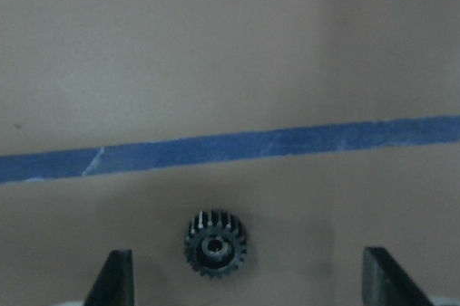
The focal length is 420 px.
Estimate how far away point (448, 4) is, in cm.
14.0
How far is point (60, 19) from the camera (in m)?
0.140
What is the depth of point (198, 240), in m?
0.148
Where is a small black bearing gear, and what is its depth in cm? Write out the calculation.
Position in the image: (215, 241)
Edge pixels: (215, 210), (215, 276)
Apparent size = 276 - 210 = 66 px
True size ≈ 2.3 cm
Depth = focal length × true size / apparent size = 420 × 2.3 / 66 = 14.6 cm
